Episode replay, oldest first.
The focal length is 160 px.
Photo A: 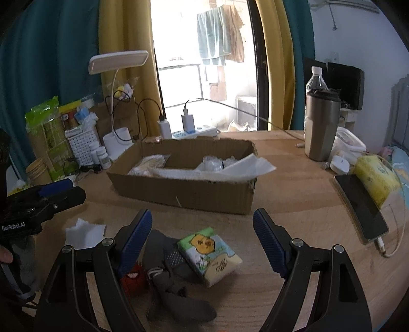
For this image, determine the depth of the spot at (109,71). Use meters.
About 0.455 m

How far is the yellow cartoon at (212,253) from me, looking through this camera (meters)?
About 0.152 m

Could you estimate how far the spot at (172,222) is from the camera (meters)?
About 0.232 m

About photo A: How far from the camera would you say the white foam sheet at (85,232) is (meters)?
About 0.196 m

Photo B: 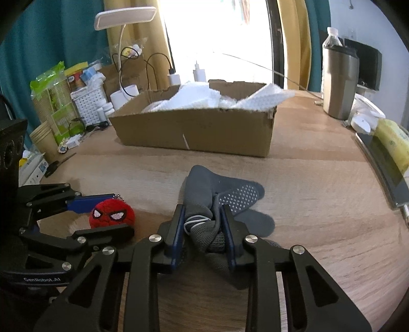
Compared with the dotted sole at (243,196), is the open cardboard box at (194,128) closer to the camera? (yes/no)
No

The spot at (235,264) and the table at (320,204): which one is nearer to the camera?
The spot at (235,264)

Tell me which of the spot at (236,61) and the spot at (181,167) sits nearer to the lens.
The spot at (181,167)

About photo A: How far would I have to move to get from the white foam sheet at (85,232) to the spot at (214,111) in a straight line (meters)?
About 1.989 m

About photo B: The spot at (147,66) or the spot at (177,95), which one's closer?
The spot at (177,95)

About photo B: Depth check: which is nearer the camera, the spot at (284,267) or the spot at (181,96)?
The spot at (284,267)

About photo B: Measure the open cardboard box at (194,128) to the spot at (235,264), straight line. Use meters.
About 0.161 m

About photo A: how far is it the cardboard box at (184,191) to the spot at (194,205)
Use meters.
About 0.036 m

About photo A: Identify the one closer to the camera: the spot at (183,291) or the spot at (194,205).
The spot at (183,291)

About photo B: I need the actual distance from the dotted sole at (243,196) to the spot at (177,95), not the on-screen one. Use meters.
About 0.184 m

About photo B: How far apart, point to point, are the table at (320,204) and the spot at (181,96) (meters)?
About 0.236 m

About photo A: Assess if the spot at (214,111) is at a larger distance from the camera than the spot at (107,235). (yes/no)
Yes

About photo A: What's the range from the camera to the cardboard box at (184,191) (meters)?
About 0.220 m

